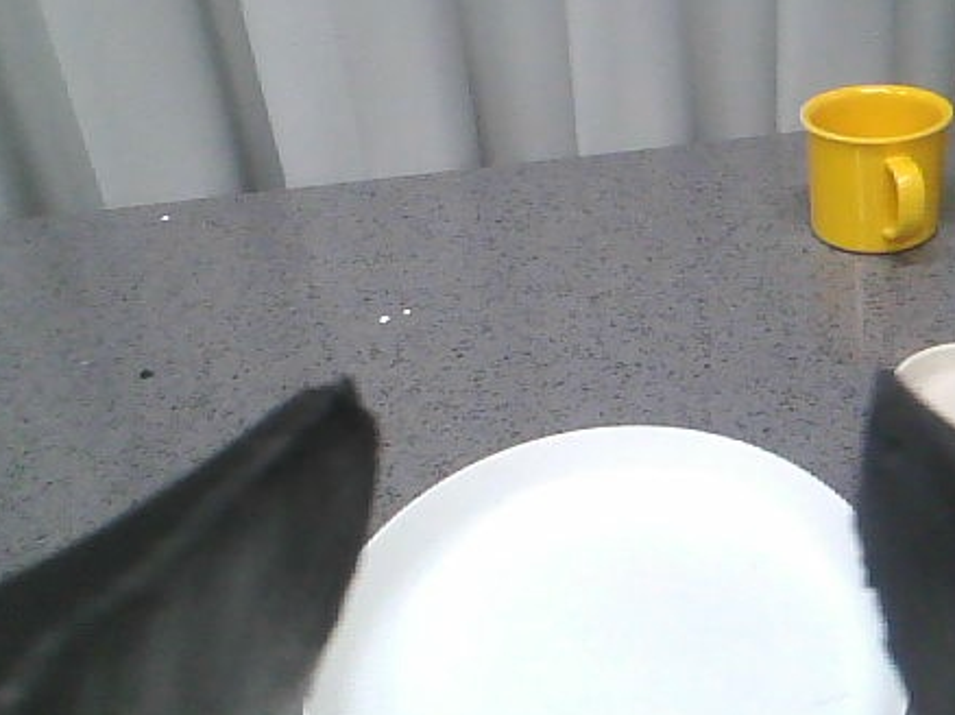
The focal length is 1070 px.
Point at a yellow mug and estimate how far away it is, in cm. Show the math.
Location: (875, 136)
Edge pixels: (877, 86), (877, 251)
Size in the image = 251 − 86 = 165 px
Physical size ≈ 9.4 cm
Distance = focal length × physical size ÷ size in the image = 1070 × 9.4 ÷ 165 = 61.0 cm
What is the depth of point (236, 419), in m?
0.490
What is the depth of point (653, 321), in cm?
53.1
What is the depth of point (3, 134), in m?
0.710
